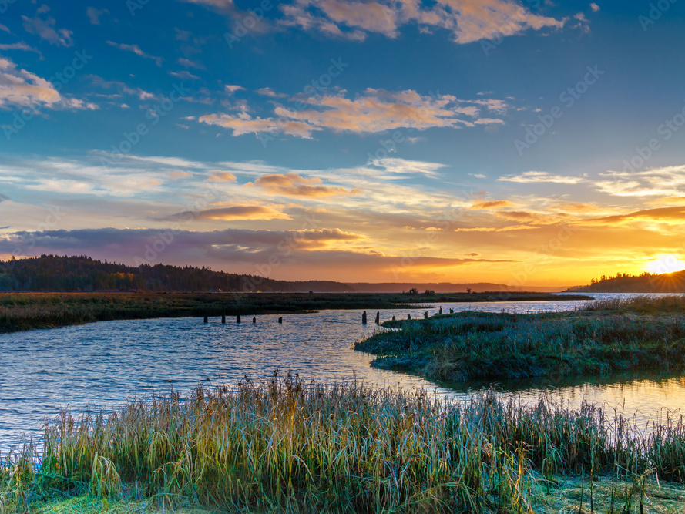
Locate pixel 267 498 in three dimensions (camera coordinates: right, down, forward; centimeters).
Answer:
(-118, 382, 732)

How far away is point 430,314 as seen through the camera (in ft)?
262

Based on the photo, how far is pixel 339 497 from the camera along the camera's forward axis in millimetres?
7224

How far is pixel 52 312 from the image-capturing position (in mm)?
56707

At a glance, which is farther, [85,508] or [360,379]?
[360,379]

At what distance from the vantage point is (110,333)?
47.0 m

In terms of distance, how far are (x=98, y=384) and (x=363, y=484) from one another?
1867 cm

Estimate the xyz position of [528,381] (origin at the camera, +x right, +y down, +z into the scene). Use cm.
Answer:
(891, 601, 2207)

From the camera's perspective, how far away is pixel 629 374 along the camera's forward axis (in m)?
23.3

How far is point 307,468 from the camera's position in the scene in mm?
7585

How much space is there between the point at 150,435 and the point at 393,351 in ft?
81.9

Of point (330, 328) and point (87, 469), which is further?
point (330, 328)

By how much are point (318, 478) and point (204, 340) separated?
37030mm

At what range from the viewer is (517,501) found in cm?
657

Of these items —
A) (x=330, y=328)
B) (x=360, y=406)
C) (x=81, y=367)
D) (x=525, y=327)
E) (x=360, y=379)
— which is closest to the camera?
(x=360, y=406)

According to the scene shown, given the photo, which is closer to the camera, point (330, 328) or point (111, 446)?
point (111, 446)

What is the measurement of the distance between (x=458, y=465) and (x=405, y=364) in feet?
65.9

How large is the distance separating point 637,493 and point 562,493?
1.17 metres

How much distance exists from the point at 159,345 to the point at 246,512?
33.7m

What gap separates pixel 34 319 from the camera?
5229cm

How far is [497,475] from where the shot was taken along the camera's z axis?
25.1ft

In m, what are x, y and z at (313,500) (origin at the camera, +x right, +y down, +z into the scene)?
(-0.45, 3.80, 7.20)

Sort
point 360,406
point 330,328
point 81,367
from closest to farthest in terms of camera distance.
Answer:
point 360,406 < point 81,367 < point 330,328
